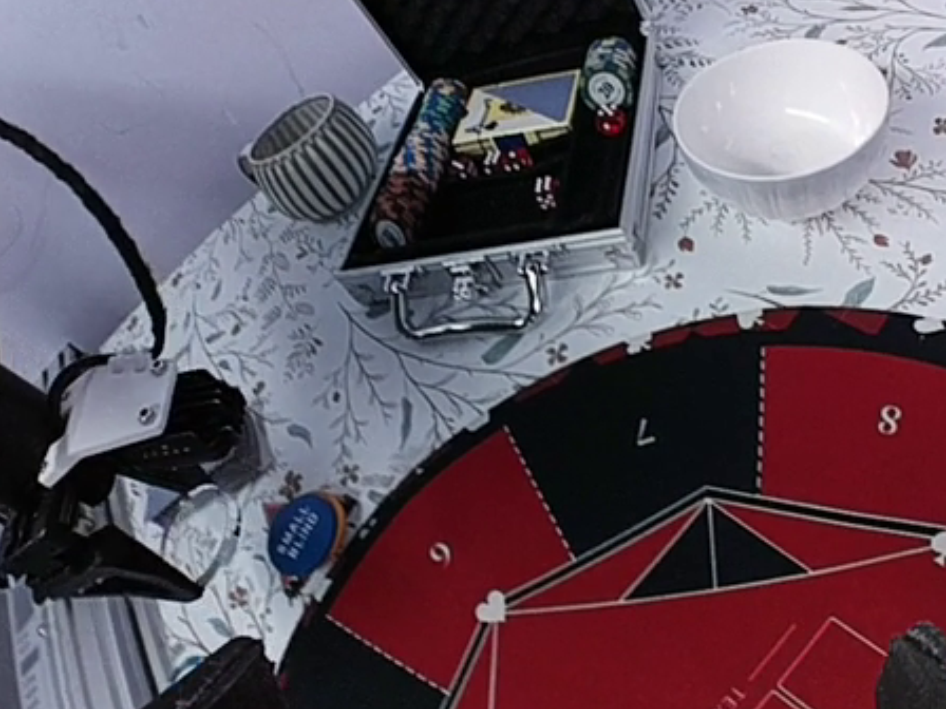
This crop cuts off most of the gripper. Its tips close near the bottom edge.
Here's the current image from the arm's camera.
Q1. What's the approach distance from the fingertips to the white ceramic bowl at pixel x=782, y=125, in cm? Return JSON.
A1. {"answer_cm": 33.7}

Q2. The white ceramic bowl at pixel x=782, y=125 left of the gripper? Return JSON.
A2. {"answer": false}

